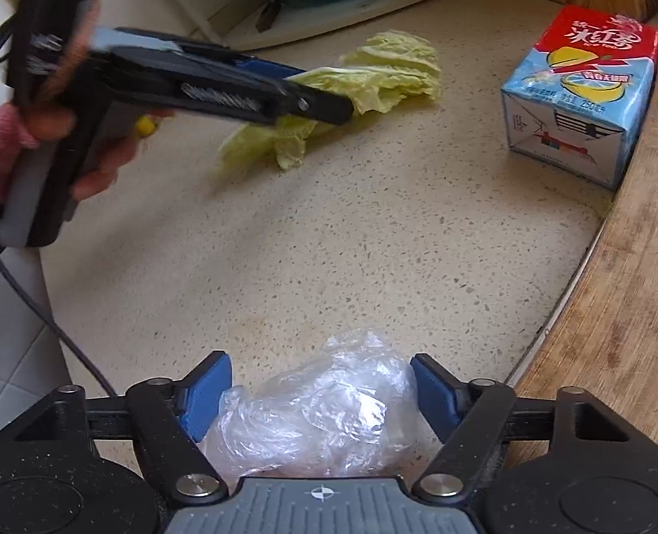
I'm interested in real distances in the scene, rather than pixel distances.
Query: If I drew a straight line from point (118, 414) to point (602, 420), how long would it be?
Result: 10.7 centimetres
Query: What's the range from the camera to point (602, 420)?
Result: 7.1 centimetres
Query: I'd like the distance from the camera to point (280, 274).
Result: 22.1 centimetres
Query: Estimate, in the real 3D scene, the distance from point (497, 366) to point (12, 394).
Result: 60.1 centimetres
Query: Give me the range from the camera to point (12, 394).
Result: 43.5 centimetres
